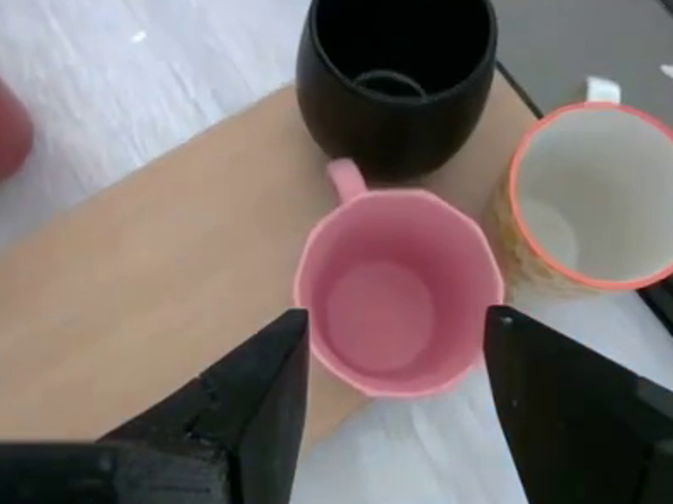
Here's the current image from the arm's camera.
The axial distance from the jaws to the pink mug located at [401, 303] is 18 cm.
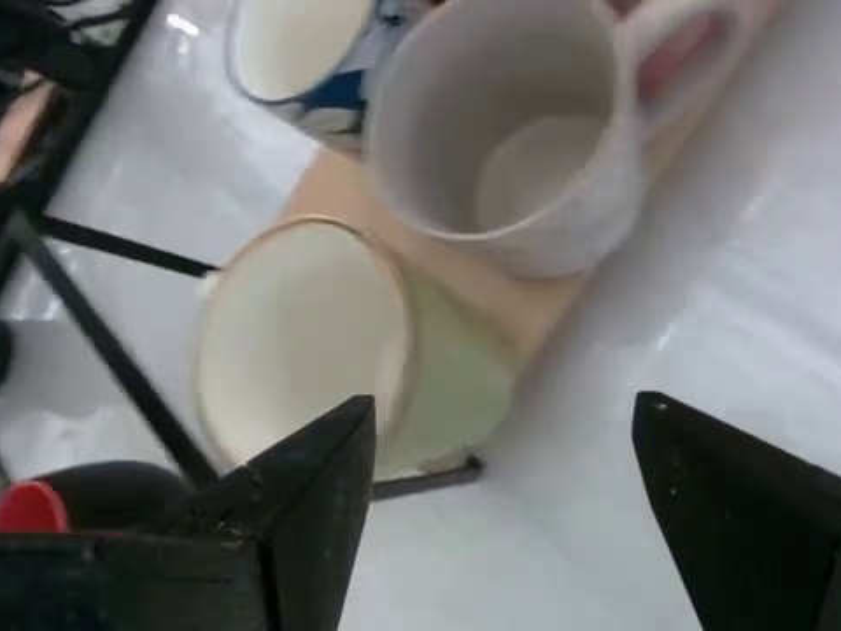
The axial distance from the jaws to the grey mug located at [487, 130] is 20 cm.
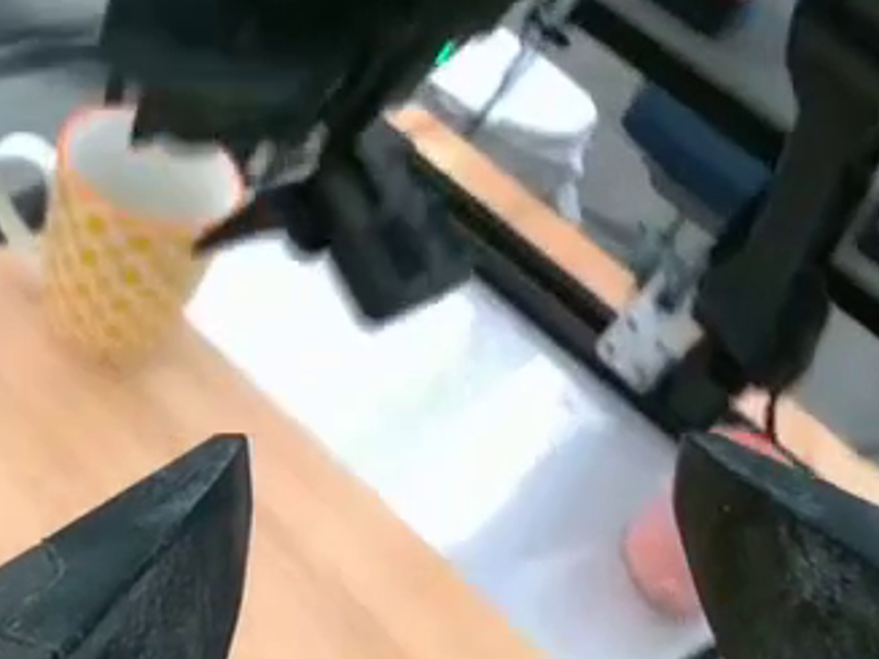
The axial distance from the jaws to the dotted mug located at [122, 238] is 29 cm.
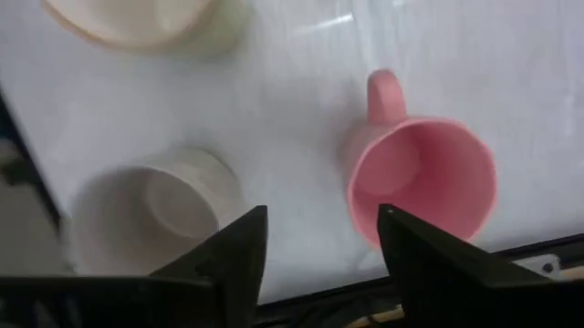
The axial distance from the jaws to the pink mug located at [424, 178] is 14 cm.
